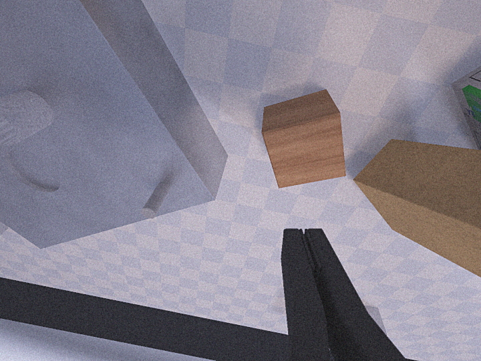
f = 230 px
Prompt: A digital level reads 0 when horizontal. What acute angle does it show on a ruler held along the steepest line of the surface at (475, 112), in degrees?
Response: 90°.

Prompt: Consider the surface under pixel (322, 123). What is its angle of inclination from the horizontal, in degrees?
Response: 1°.

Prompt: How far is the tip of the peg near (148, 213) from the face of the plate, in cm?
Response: 2.6 centimetres.

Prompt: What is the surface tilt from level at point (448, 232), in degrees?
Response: 60°.

